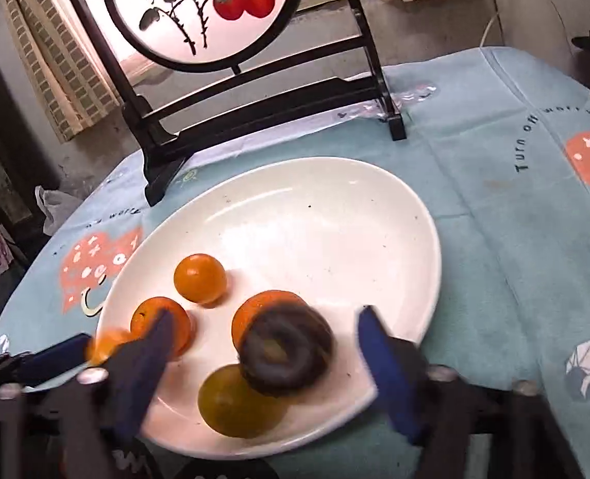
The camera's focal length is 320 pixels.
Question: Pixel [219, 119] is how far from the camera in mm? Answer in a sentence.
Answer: Pixel [219, 119] has a depth from the camera of 415mm.

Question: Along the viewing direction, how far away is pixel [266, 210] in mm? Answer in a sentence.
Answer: Along the camera's viewing axis, pixel [266, 210] is 295mm out.

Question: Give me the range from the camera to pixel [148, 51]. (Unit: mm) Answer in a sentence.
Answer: The estimated depth of pixel [148, 51] from the camera is 361mm.

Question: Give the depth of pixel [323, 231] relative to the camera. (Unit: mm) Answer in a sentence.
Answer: The camera's distance to pixel [323, 231] comes out to 253mm.

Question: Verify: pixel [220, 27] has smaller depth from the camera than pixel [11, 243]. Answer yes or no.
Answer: Yes

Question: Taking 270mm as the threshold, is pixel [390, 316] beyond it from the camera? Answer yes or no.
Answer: No

